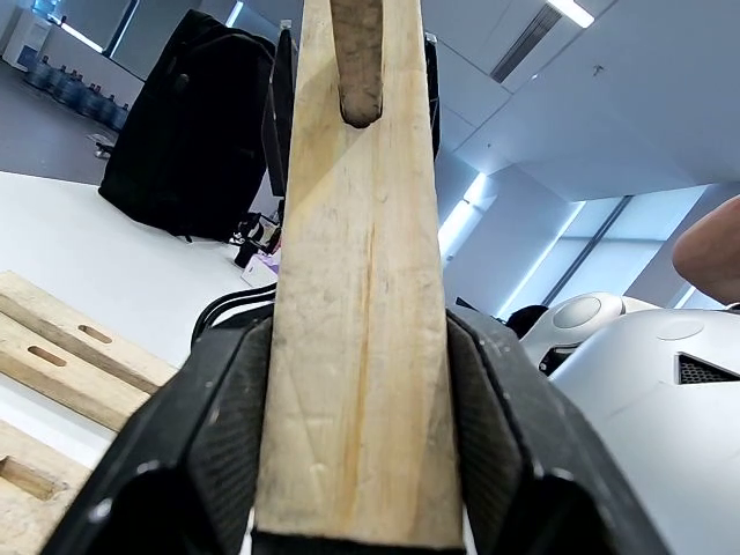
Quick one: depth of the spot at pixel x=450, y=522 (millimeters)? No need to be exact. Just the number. 65
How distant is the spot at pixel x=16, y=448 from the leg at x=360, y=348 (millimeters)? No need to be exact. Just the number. 262
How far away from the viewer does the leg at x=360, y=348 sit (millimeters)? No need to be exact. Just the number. 78
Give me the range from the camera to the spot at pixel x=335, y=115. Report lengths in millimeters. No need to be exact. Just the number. 104
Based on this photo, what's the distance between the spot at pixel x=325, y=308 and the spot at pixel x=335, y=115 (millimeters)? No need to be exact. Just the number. 61
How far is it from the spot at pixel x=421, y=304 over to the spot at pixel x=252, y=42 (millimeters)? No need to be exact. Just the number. 795
